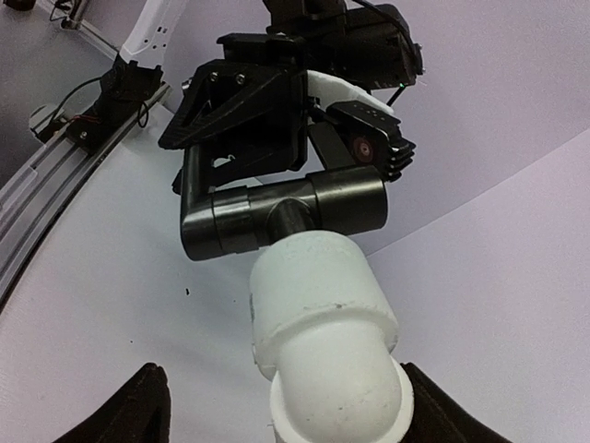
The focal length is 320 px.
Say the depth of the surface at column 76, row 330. 34 cm
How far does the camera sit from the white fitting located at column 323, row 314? 7 cm
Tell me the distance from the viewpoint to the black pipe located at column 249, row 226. 12 cm
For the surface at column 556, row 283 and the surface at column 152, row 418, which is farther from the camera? The surface at column 556, row 283
